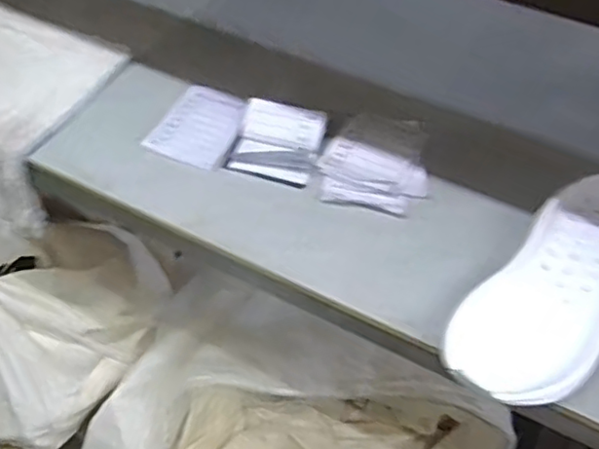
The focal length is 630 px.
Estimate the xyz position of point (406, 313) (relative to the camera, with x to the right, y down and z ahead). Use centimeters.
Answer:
(9.4, 8.0, 57.5)

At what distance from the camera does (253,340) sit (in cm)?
123.9

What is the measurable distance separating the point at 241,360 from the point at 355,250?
669 millimetres

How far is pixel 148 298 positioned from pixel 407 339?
33.84 inches

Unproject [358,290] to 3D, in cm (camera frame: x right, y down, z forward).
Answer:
(5.4, 6.2, 59.2)

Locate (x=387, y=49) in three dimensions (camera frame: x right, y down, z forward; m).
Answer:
(0.147, -0.299, 1.130)

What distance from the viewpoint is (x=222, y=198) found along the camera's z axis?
65.6cm

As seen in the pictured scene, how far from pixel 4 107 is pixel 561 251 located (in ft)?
1.980

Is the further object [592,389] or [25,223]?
[25,223]

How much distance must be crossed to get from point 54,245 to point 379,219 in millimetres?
874

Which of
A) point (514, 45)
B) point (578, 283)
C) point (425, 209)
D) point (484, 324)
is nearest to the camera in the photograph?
point (484, 324)

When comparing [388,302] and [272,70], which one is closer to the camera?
[388,302]

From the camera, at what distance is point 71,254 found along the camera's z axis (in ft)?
4.224

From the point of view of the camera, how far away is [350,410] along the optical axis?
1314 millimetres

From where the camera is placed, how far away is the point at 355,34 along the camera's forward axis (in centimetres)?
112.5

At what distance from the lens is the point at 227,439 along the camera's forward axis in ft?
3.831

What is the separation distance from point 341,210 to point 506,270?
168 millimetres

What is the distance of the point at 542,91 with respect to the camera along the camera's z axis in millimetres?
1074

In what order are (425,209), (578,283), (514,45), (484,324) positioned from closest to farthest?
(484,324)
(578,283)
(425,209)
(514,45)

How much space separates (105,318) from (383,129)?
783 mm

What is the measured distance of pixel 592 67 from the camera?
1032mm

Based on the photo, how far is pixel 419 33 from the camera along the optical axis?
110.9 cm

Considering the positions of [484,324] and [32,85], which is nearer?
[484,324]
